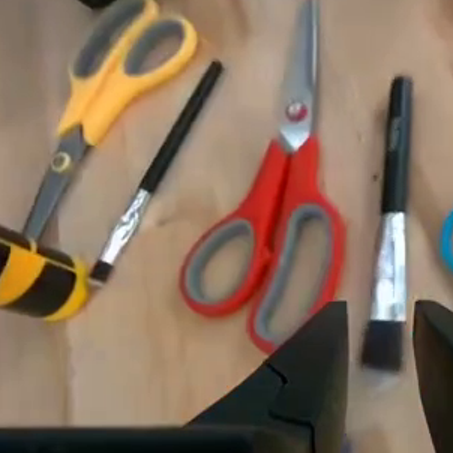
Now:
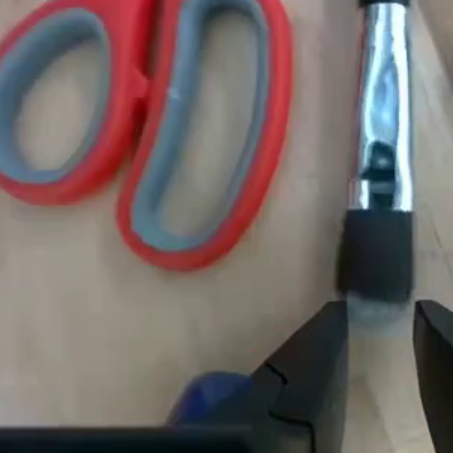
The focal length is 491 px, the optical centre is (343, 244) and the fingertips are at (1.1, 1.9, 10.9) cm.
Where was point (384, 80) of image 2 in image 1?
[392, 252]
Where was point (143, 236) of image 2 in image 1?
[259, 333]
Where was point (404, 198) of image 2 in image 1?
[401, 314]
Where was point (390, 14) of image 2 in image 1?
[394, 216]
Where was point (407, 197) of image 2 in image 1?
[403, 313]
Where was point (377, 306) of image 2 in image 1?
[387, 375]
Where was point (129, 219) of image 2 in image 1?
[253, 324]
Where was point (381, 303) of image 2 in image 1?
[389, 373]
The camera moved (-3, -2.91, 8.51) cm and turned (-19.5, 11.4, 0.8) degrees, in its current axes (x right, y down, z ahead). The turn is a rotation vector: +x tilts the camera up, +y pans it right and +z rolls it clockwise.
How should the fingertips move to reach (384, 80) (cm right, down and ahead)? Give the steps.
Match in image 1: (392, 252)
Lens distortion: small
Corrected for the turn = (392, 252) rotated by (19.5, -11.4, -0.8) degrees = (292, 78)
Disparity in x = 292 - 384 = -92 px
Pixels from centre = 292 - 343 = -51 px
Depth = (focal length * move right - pixels from centre * move ahead) / disparity = (491 * (-3) - (-51) * 8.51) / (-92) = (-1473 - (-434.01)) / (-92) = -1038.99 / (-92) = 11.3 cm
Right of the camera = (x - centre x) * depth / focal length = (384 - 343) * 11.3 / 491 = 0.9 cm
Down from the camera = (y - centre y) * depth / focal length = (80 - 244) * 11.3 / 491 = -3.8 cm
Offset = (right, down, depth) - fingertips = (0.9, -3.8, 11.3) - (1.1, 1.9, 10.9) = (-0.2, -5.7, 0.4) cm
Between the fingers? no
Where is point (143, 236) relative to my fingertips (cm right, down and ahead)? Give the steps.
Match in image 1: (259, 333)
Lens distortion: small
Corrected for the turn = (259, 333) rotated by (19.5, -11.4, -0.8) degrees = (153, 166)
Disparity in y = 166 - 236 = -70 px
Pixels from centre = 166 - 244 = -78 px
Depth = (focal length * move down - pixels from centre * move ahead) / disparity = (491 * (-2.91) - (-78) * 8.51) / (-70) = (-1428.81 - (-663.78)) / (-70) = -765.03 / (-70) = 10.9 cm
Right of the camera = (x - centre x) * depth / focal length = (143 - 343) * 10.9 / 491 = -4.4 cm
Down from the camera = (y - centre y) * depth / focal length = (236 - 244) * 10.9 / 491 = -0.2 cm
Offset = (right, down, depth) - fingertips = (-4.4, -0.2, 10.9) - (1.1, 1.9, 10.9) = (-5.5, -2.1, 0.0) cm
Between the fingers? no
